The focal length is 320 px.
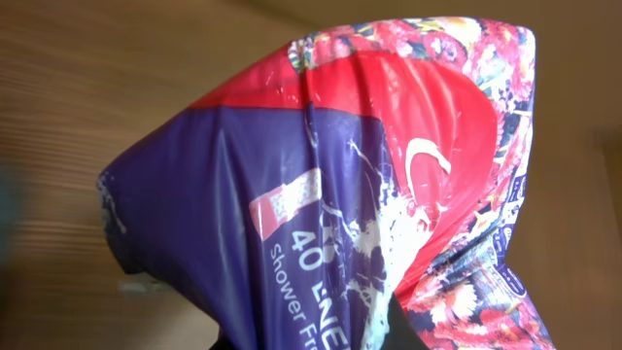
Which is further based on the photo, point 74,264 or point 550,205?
point 550,205

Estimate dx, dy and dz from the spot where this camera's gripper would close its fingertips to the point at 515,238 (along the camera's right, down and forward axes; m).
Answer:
(0.426, 0.097, 0.560)

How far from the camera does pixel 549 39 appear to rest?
563mm

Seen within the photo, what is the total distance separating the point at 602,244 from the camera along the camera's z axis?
0.785m

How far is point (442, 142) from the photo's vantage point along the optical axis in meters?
0.074

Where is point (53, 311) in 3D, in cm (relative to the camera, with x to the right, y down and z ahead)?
(-27.5, 14.4, 33.2)

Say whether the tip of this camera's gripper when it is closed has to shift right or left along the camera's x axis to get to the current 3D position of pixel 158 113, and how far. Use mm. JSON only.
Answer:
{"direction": "left", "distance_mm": 204}

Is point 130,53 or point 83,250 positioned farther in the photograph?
point 130,53

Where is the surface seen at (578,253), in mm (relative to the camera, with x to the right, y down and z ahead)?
(630, 183, 739)

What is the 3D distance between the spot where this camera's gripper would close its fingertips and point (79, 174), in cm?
38.7

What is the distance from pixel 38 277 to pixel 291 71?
1.340ft

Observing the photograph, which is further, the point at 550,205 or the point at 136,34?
the point at 550,205

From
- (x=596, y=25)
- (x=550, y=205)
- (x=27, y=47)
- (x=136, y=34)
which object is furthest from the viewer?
(x=550, y=205)

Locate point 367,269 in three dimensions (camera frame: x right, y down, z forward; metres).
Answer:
(0.011, 0.019, 0.064)

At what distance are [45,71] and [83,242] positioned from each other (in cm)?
21.1

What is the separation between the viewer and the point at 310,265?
0.205 feet

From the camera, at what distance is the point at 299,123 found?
0.068 metres

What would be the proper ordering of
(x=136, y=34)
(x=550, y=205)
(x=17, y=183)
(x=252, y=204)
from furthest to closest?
1. (x=550, y=205)
2. (x=136, y=34)
3. (x=17, y=183)
4. (x=252, y=204)

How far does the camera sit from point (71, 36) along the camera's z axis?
15.56 inches

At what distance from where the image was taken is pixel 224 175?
63 millimetres

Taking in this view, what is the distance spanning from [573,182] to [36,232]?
1.068m

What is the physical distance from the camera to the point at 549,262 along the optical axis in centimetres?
68.6

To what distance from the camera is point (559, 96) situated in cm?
72.9

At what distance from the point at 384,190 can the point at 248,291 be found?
0.034 m

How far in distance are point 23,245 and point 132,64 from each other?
248 mm

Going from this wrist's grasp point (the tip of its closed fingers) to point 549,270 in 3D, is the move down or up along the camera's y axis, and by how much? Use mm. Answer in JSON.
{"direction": "down", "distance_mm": 173}

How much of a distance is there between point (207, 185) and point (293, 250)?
0.071ft
